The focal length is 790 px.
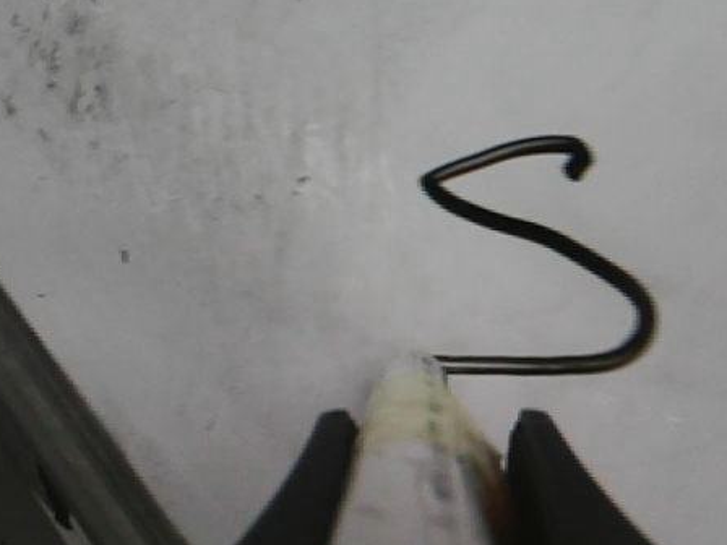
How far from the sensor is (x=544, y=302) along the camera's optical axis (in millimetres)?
173

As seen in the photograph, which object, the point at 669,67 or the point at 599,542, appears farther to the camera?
the point at 669,67

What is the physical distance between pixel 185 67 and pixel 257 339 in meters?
0.08

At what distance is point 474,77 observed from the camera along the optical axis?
185 millimetres

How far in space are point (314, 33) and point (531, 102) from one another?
0.206 ft

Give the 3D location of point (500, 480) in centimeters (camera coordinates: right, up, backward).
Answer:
(1.6, -2.4, -9.2)

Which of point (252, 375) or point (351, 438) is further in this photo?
point (252, 375)

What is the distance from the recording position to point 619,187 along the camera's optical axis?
0.550 ft

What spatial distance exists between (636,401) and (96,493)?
0.14m

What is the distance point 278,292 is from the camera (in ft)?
0.67

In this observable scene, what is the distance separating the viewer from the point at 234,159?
0.700 feet

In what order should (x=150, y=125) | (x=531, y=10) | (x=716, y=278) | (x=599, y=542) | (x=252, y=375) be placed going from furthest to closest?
1. (x=150, y=125)
2. (x=252, y=375)
3. (x=531, y=10)
4. (x=716, y=278)
5. (x=599, y=542)

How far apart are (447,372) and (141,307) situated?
89 millimetres

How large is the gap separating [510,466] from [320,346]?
10.3 cm

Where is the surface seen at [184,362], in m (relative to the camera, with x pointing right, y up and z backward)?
(-0.047, -0.024, -0.213)

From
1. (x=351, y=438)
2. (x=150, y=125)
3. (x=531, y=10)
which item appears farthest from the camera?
(x=150, y=125)

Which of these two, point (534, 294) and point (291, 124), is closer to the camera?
point (534, 294)

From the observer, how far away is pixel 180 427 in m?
0.21

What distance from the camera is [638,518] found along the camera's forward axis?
160mm

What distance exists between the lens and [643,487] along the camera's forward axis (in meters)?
0.16

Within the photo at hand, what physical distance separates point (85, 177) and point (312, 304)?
8.3 cm

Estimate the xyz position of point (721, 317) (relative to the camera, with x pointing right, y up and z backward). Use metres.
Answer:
(0.072, -0.009, -0.156)

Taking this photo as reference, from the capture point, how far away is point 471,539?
8.0 centimetres
